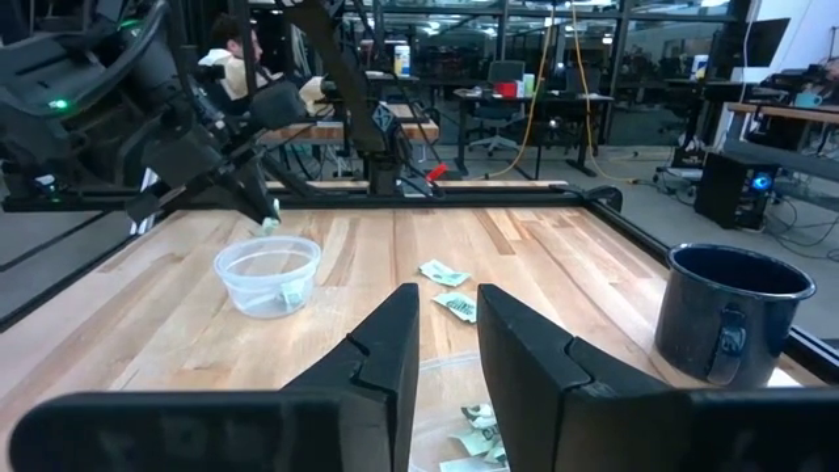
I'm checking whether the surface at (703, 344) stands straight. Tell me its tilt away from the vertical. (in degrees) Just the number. 1
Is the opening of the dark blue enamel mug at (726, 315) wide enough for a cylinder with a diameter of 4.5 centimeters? Yes
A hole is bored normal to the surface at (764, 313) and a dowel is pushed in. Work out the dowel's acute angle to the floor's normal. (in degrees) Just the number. 89
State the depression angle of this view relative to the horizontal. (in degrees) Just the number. 22
